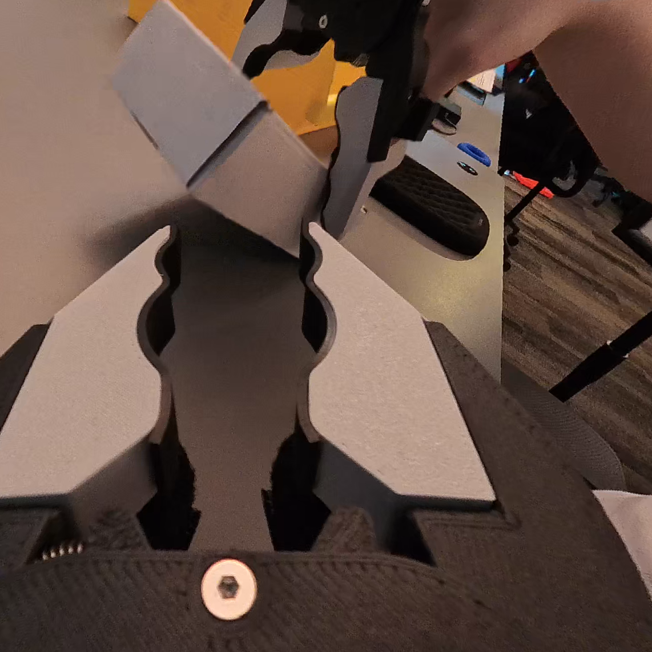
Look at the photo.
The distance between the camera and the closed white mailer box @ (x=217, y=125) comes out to 18.7 cm.
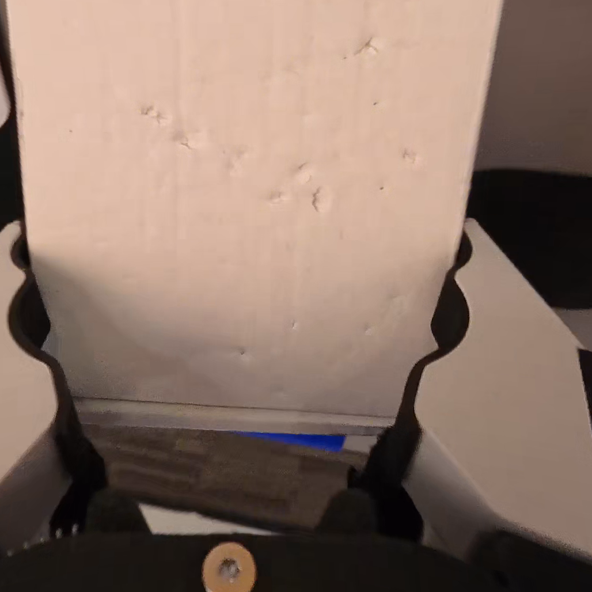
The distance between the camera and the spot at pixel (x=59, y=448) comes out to 7.0 cm.
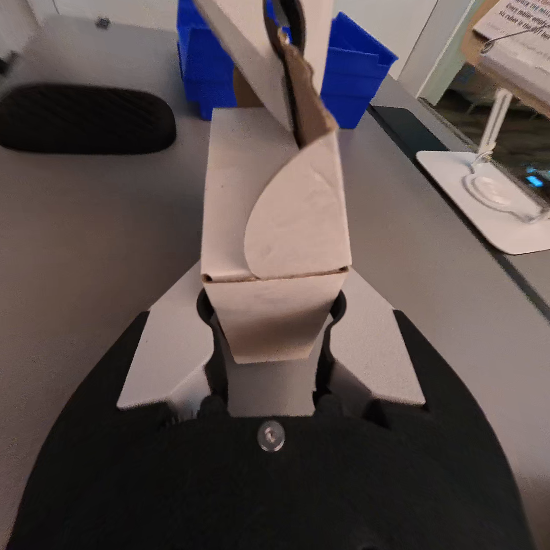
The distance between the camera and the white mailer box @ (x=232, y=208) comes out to 9.3 cm.
